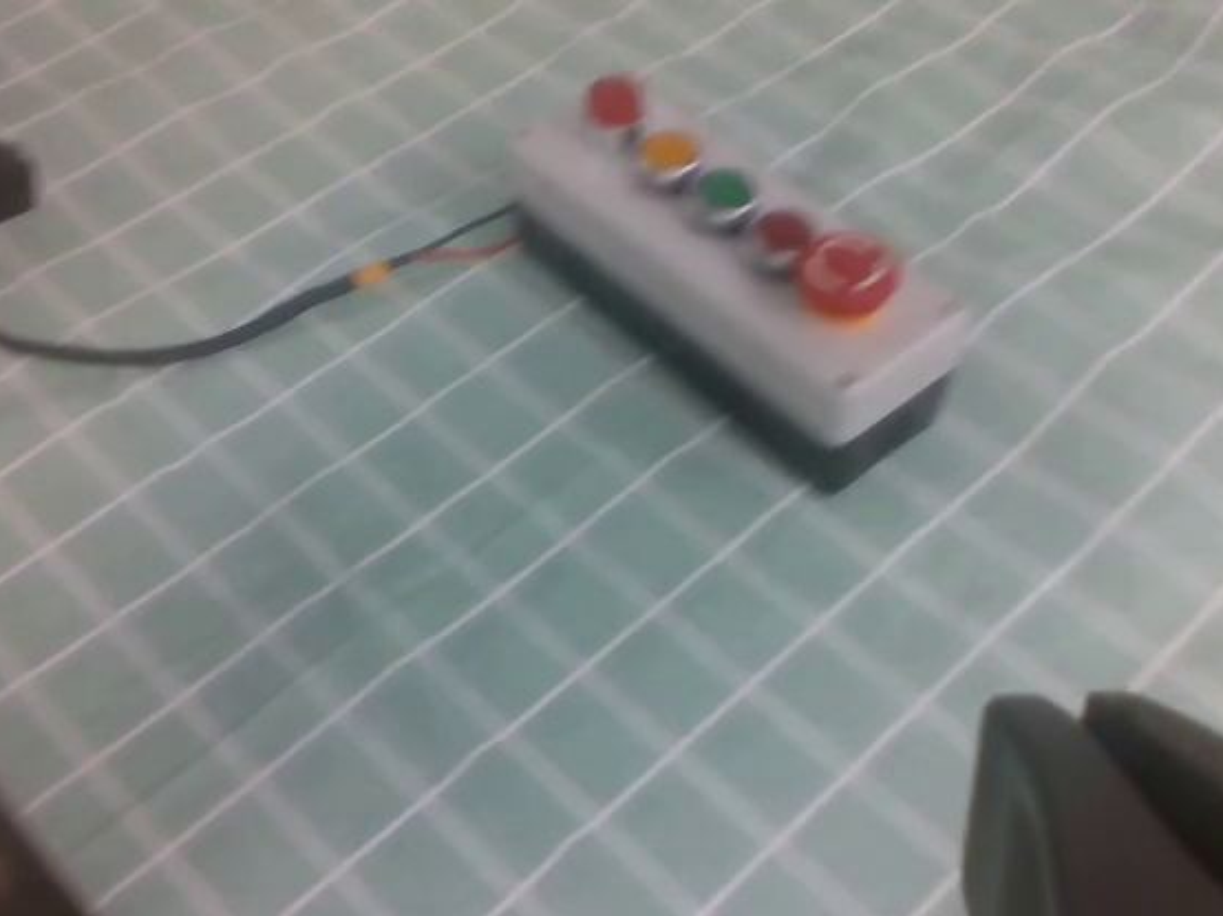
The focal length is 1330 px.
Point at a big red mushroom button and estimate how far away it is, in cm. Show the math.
Location: (848, 270)
Edge pixels: (806, 249), (885, 302)
Apparent size = √((885 - 806)² + (302 - 249)²) = 95 px
True size ≈ 3.6 cm
Distance from the camera = focal length × true size / apparent size = 1330 × 3.6 / 95 = 50.4 cm
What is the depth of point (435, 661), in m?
0.508
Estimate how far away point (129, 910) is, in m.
0.457
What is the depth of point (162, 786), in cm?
48.3
